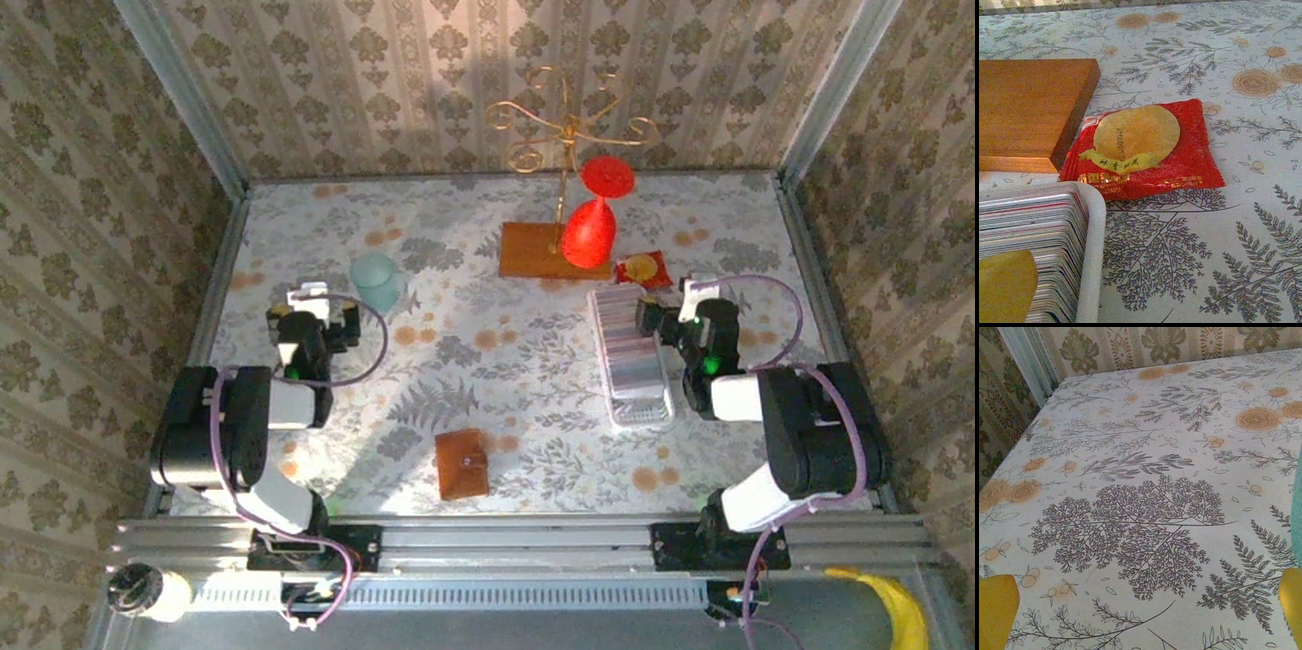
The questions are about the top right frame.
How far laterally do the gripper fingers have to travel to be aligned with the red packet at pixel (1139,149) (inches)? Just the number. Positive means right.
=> -1.0
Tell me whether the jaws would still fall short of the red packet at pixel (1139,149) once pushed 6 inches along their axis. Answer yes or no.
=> No
